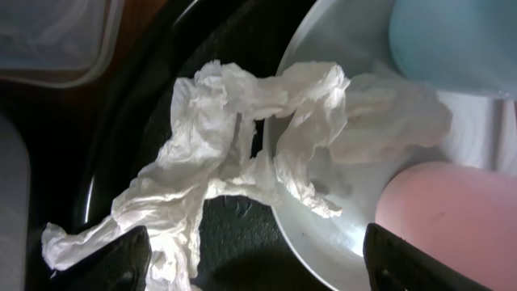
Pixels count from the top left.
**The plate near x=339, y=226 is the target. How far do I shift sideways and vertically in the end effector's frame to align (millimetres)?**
right: 46 millimetres; down: 33 millimetres

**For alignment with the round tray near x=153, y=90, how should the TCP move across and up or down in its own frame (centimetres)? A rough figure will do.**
left: 5 centimetres; up: 4 centimetres

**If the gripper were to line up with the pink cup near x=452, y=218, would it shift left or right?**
right

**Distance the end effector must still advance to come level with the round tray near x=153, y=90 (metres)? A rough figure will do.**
0.05 metres

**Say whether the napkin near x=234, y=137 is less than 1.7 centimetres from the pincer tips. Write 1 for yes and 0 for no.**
0

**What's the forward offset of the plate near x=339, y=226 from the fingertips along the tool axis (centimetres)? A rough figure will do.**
4 centimetres

